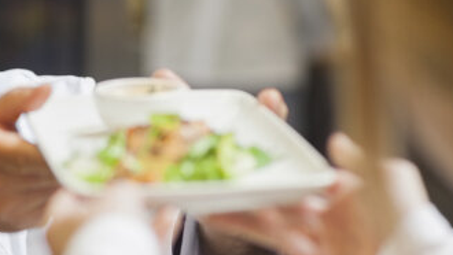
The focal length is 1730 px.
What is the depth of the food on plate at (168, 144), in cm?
128.6
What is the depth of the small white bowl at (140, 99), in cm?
133.6
